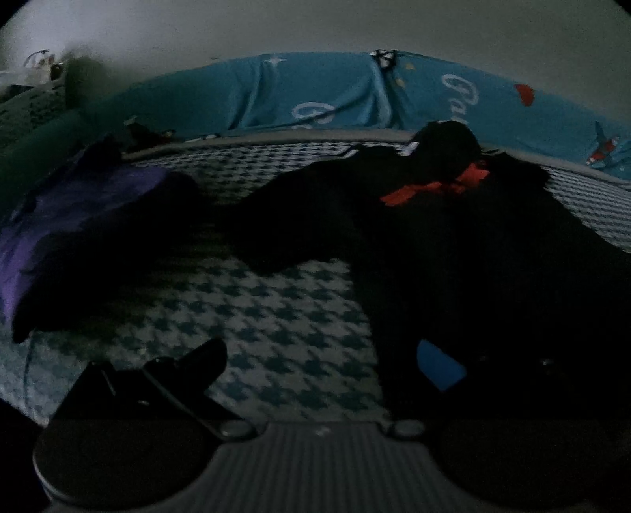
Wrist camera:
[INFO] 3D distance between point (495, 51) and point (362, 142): 45 cm
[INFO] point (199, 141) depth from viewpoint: 49 cm
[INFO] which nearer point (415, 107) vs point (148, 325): Point (148, 325)
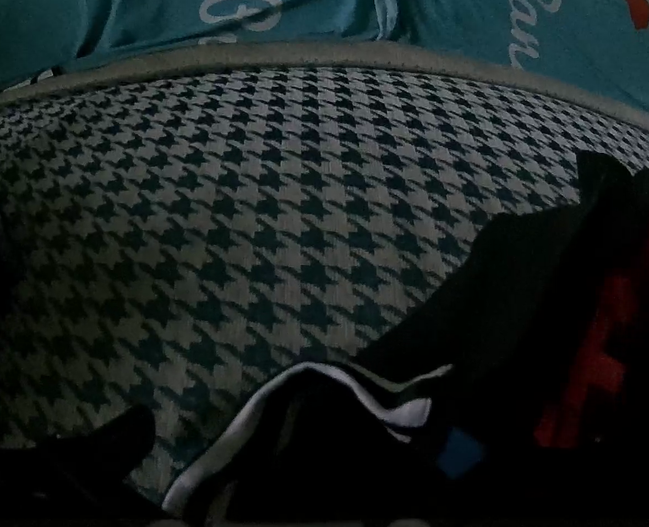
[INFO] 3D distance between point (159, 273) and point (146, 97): 19 cm
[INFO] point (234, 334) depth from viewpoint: 18 cm
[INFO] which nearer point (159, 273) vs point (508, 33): Point (159, 273)
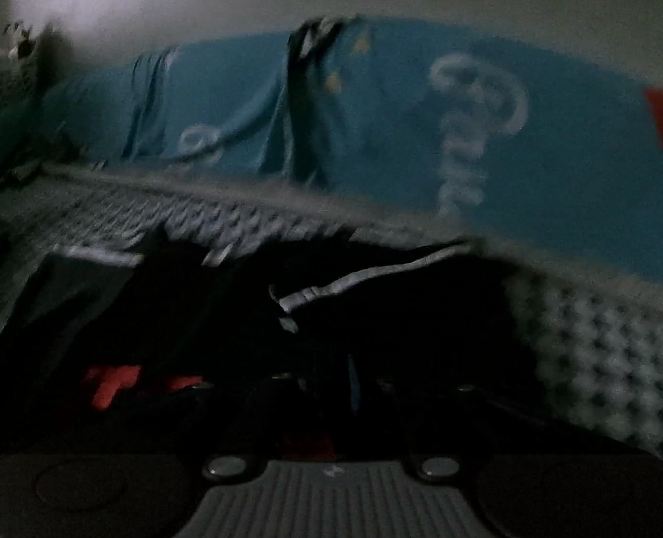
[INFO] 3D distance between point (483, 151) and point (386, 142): 8 cm
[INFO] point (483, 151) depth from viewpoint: 25 cm
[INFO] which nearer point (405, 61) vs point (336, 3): Point (405, 61)
